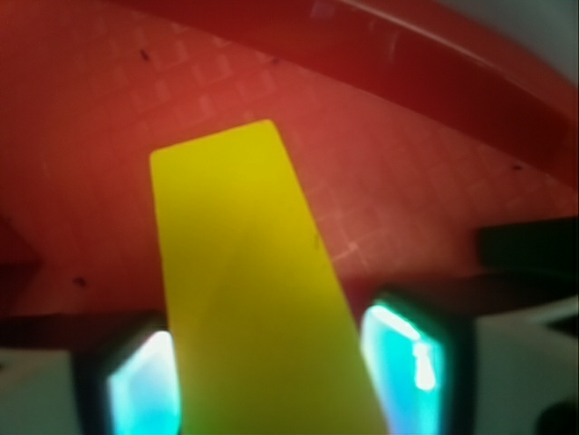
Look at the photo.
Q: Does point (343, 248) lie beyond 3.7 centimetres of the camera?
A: Yes
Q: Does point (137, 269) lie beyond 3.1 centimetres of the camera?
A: Yes
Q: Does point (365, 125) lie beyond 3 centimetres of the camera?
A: Yes
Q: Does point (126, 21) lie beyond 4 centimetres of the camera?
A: Yes
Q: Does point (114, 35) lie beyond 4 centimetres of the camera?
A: Yes
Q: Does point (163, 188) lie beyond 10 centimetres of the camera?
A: No
